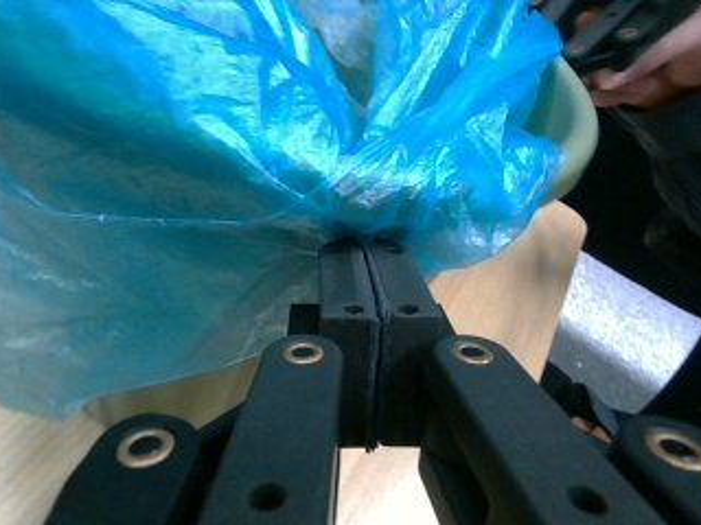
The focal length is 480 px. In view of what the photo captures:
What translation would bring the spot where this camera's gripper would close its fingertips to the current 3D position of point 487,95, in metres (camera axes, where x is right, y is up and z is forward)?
(0.031, 0.047, 0.002)

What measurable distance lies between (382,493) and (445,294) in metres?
0.166

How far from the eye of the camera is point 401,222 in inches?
4.22

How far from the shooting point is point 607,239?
3.954ft

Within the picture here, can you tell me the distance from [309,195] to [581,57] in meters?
0.189

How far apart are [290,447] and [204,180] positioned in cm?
5.7

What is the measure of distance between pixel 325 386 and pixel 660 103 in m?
0.324

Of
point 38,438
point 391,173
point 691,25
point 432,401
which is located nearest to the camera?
point 432,401

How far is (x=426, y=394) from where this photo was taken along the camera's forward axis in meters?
0.078

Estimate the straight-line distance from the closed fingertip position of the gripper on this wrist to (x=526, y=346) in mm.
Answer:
291

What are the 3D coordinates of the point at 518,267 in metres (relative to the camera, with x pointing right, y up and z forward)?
(0.147, -0.005, 0.430)

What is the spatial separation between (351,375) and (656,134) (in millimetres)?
321

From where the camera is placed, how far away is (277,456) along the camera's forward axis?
52mm

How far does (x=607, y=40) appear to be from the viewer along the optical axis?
225mm

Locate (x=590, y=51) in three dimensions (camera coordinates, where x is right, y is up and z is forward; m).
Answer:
(0.109, 0.097, 0.225)

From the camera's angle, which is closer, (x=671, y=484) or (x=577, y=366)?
(x=671, y=484)

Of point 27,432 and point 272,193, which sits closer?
point 272,193

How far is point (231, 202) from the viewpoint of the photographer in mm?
95

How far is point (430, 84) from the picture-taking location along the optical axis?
0.377 feet

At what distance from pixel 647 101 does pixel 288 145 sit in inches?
11.48

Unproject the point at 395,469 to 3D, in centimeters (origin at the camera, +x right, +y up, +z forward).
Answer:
(2.5, -11.6, 26.7)

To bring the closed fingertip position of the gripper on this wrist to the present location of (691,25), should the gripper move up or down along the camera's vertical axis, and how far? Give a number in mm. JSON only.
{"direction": "up", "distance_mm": 126}

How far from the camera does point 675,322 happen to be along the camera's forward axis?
152.5cm

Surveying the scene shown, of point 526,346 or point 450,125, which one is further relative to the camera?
point 526,346

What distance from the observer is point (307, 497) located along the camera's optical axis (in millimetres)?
48

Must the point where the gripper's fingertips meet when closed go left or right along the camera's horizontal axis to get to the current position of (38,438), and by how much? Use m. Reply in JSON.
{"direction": "left", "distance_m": 0.147}

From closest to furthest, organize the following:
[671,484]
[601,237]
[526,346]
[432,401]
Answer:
[671,484] < [432,401] < [526,346] < [601,237]
